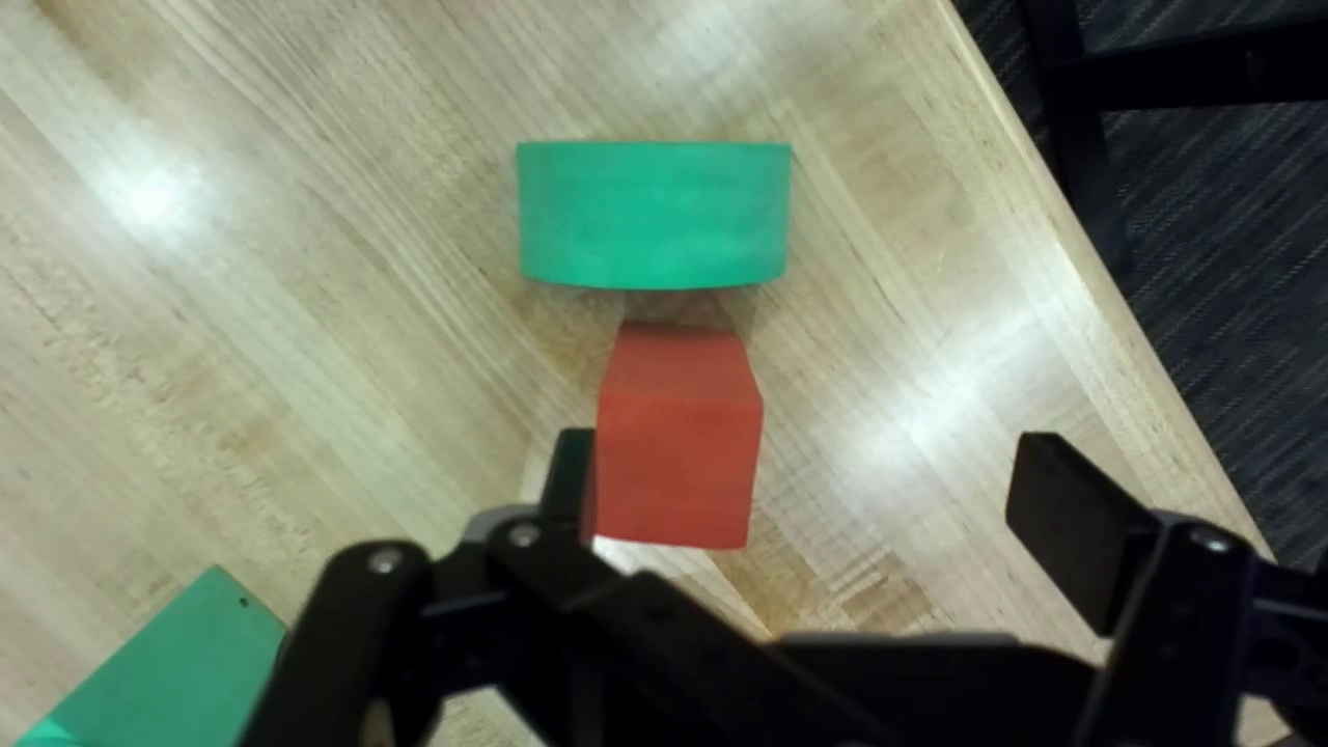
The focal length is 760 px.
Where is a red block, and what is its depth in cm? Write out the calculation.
Pixel: (680, 397)
Edges: (597, 427), (759, 444)
Size in pixels = √((759 - 597)² + (444 - 427)²) = 163 px
Real size ≈ 3.6 cm
Depth = focal length × real size / size in pixels = 760 × 3.6 / 163 = 16.8 cm
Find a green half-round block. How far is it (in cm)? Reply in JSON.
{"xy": [652, 216], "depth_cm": 19.5}
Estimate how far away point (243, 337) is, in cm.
24.7
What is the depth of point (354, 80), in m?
0.225
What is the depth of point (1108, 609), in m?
0.128
